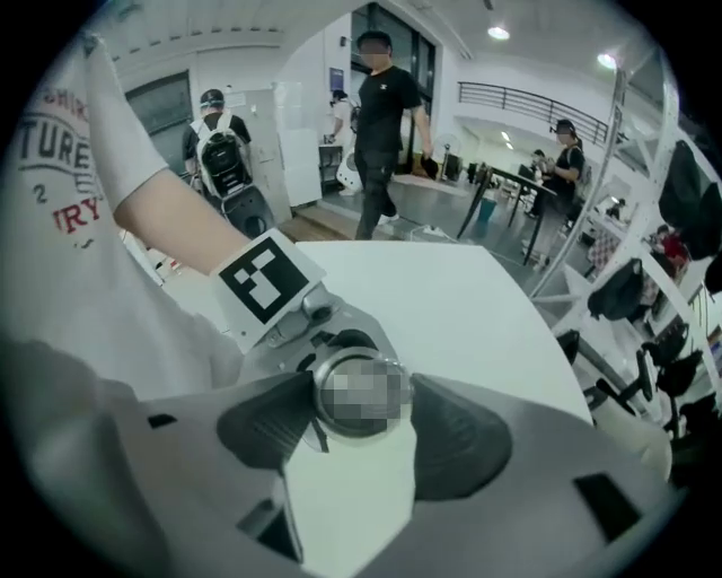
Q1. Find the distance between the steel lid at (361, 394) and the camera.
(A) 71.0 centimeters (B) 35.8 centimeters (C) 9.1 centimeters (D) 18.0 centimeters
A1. (C)

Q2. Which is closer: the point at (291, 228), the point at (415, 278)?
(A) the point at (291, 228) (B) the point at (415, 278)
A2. (B)

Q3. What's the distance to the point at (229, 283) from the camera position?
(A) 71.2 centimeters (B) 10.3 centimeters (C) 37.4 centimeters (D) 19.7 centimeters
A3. (B)

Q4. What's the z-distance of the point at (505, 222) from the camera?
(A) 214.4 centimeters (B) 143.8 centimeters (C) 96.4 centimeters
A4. (A)

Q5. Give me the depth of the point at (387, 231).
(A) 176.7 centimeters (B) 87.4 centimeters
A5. (A)

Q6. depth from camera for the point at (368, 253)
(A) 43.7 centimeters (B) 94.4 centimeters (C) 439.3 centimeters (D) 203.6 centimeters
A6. (A)

